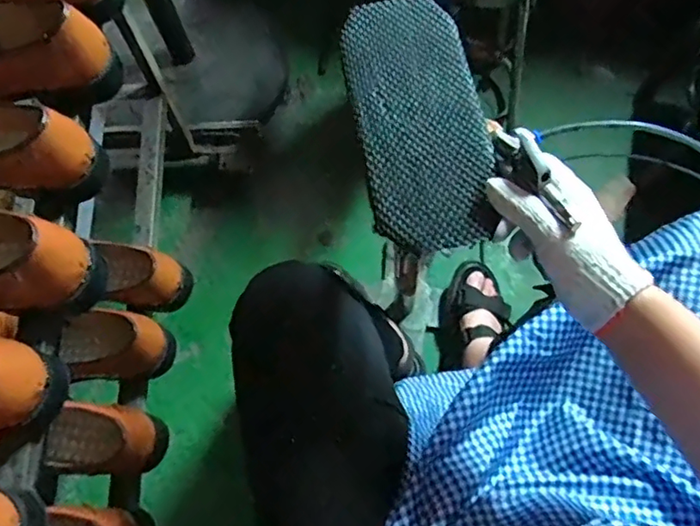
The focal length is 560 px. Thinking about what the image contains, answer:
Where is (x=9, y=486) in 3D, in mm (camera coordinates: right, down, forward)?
(-277, 181, 479)

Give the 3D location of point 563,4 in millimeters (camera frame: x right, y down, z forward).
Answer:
(463, -558, 1160)

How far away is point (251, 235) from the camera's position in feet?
3.738

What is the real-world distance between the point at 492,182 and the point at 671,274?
29.7 centimetres

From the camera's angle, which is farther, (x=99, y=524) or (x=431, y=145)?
(x=99, y=524)

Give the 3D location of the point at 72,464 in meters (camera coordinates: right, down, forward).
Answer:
(-0.324, 0.235, 0.686)

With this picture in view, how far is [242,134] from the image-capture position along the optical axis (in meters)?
1.115

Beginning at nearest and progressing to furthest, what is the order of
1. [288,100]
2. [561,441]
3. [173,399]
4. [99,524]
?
[561,441], [99,524], [173,399], [288,100]

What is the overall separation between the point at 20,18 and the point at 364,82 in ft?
1.404

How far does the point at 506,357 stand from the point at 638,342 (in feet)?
0.595

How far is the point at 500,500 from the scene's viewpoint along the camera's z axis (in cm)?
49.4

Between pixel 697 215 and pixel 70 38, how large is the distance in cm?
72.8

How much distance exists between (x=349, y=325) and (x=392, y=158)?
7.94 inches

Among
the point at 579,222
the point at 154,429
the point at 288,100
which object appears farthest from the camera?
the point at 288,100

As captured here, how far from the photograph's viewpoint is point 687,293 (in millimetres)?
571

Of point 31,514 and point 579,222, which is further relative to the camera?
point 31,514

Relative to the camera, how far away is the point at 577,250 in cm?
38.4

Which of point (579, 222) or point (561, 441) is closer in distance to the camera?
point (579, 222)

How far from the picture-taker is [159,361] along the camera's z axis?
731mm

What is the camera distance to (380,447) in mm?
543

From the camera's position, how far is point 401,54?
1.549 feet

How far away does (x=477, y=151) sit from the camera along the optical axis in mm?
436

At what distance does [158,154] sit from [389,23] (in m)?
0.528
